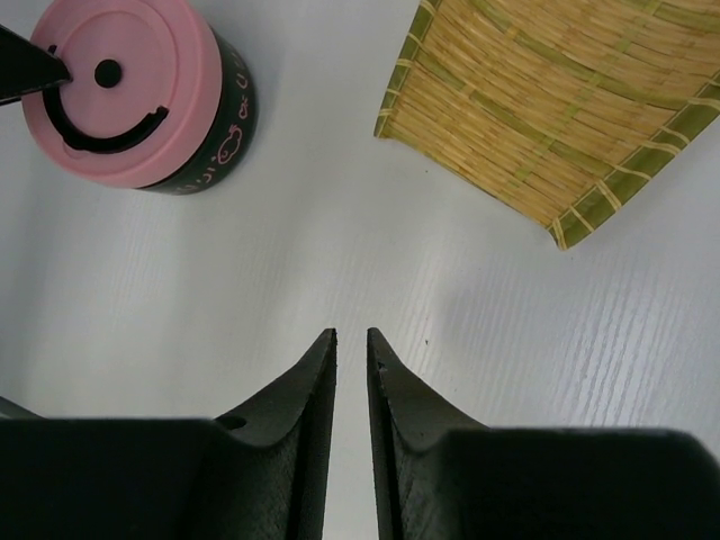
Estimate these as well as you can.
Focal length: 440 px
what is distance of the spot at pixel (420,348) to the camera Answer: 278 millimeters
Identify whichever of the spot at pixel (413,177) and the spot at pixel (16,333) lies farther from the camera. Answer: the spot at pixel (16,333)
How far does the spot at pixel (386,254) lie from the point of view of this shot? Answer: 283 millimeters
